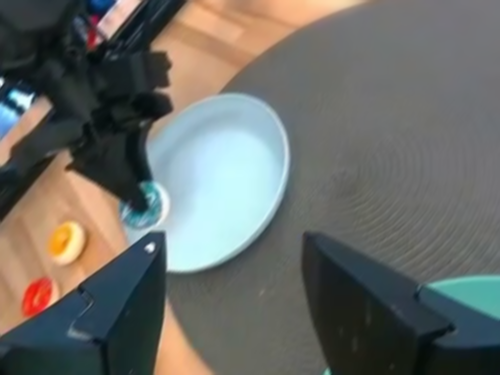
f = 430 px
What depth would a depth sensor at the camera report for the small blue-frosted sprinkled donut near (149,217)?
Its depth is about 388 millimetres.
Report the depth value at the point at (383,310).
74 millimetres, roughly.
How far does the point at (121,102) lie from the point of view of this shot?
Maybe 367 millimetres.
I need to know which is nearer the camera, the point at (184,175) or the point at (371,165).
The point at (371,165) is the nearer one.
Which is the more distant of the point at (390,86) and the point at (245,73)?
The point at (245,73) is the more distant one.
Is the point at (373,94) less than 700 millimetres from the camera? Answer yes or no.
yes
